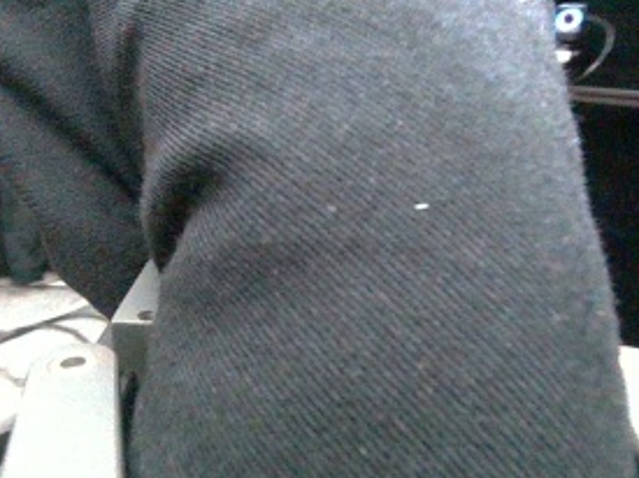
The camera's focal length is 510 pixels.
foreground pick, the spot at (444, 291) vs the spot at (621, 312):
the spot at (444, 291)
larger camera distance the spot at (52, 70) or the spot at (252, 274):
the spot at (52, 70)
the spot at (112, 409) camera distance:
8 centimeters
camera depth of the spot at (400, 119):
6 centimeters
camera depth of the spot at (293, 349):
6 centimeters
